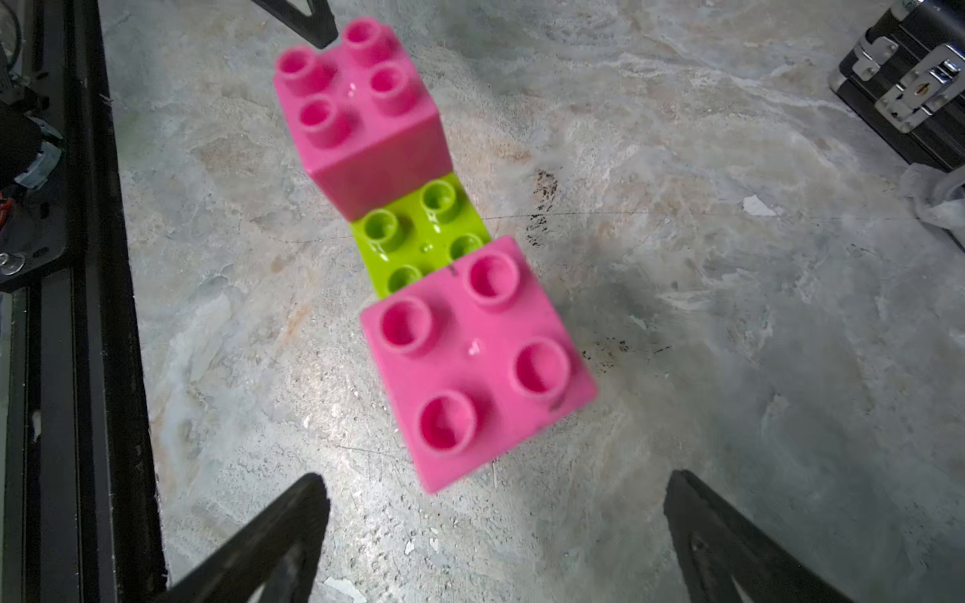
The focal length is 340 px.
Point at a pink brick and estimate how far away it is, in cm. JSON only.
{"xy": [484, 371], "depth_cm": 5.7}
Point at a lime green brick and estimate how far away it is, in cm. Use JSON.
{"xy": [427, 229], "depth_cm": 8.7}
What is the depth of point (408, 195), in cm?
9.0
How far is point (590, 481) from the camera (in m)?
0.18
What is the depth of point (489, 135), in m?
0.26
